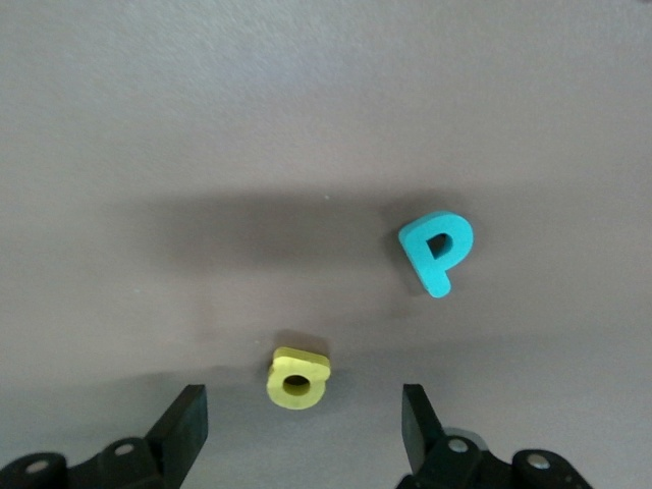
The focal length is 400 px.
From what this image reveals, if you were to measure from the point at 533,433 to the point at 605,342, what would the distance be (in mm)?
56

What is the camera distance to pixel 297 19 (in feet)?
0.422

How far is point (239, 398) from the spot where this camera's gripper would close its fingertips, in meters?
0.029

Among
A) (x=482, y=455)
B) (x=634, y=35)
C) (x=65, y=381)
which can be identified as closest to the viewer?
(x=482, y=455)

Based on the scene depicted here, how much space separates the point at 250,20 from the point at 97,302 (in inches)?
4.63

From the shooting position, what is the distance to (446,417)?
18.3 cm

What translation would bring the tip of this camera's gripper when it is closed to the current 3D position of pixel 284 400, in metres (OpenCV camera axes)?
(-0.008, 0.002, 0.002)

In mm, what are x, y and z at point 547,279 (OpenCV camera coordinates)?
(92, 13, 166)

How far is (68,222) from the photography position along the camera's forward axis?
0.142 metres

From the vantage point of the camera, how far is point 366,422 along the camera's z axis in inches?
7.10

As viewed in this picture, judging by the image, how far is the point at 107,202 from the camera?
14.1 centimetres

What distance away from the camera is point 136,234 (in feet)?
0.479

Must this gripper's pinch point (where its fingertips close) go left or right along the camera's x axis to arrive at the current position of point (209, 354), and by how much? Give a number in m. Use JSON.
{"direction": "left", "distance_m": 0.039}

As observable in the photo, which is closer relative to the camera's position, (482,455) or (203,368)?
(482,455)

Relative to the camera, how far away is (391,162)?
14.5cm

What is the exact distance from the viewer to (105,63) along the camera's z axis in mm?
128

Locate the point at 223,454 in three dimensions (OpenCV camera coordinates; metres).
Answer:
(-0.048, 0.094, 0.180)

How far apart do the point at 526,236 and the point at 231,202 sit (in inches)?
4.60

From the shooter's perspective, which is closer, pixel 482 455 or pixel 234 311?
pixel 482 455

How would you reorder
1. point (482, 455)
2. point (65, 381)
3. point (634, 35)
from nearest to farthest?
1. point (482, 455)
2. point (634, 35)
3. point (65, 381)

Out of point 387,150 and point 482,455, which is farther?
point 387,150

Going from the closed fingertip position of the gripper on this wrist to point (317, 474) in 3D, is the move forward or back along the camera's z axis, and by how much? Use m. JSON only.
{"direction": "forward", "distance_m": 0.023}

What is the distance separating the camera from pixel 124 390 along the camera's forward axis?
0.542 feet

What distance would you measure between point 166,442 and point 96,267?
2.82 inches

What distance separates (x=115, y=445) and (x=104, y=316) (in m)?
0.062

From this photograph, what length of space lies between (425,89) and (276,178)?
6.2 centimetres

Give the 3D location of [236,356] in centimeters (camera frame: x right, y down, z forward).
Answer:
(-3.8, 4.5, 16.4)
